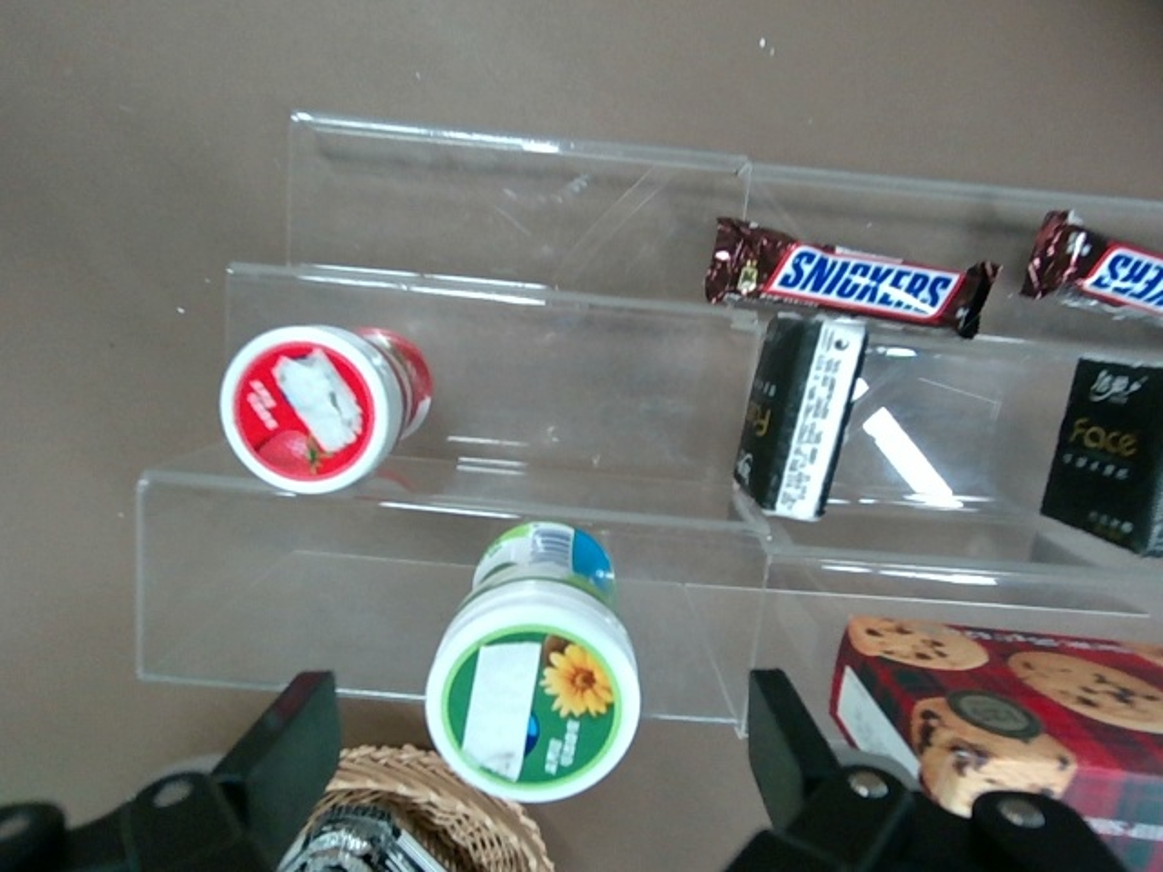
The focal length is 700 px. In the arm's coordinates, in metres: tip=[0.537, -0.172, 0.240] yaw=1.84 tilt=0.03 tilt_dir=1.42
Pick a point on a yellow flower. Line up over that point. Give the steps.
Yellow flower: pixel (575, 680)
Spot straight below the gripper: (548, 638)
Gap right in the image ~ 0.006 m
Gap up in the image ~ -0.011 m
Image right, in the arm's axes = (cos(yaw), sin(yaw)) = (cos(1.84), sin(1.84)) = (-0.266, 0.964)
Image up, in the arm's axes = (-sin(yaw), cos(yaw)) = (-0.964, -0.266)
Move = gap right * image right + gap up * image up = 0.006 * (-0.266, 0.964) + (-0.011) * (-0.964, -0.266) = (0.009, 0.009) m
New position = tip + move = (0.537, -0.172) + (0.009, 0.009) = (0.546, -0.163) m
Distance to move = sqrt(0.009**2 + 0.009**2) = 0.013 m
Lined up before the move (within 0.02 m)? 0.013 < 0.02, so yes
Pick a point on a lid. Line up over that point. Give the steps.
Lid: pixel (309, 400)
Spot straight below the gripper: (548, 638)
Gap right in the image ~ -0.077 m
Gap up in the image ~ 0.056 m
Image right, in the arm's axes = (cos(yaw), sin(yaw)) = (cos(1.84), sin(1.84)) = (-0.266, 0.964)
Image up, in the arm's axes = (-sin(yaw), cos(yaw)) = (-0.964, -0.266)
Move = gap right * image right + gap up * image up = -0.077 * (-0.266, 0.964) + 0.056 * (-0.964, -0.266) = (-0.034, -0.089) m
New position = tip + move = (0.537, -0.172) + (-0.034, -0.089) = (0.503, -0.261) m
Distance to move = sqrt((-0.034)**2 + (-0.089)**2) = 0.095 m
Lined up before the move (within 0.02 m)? 0.095 >= 0.02, so no
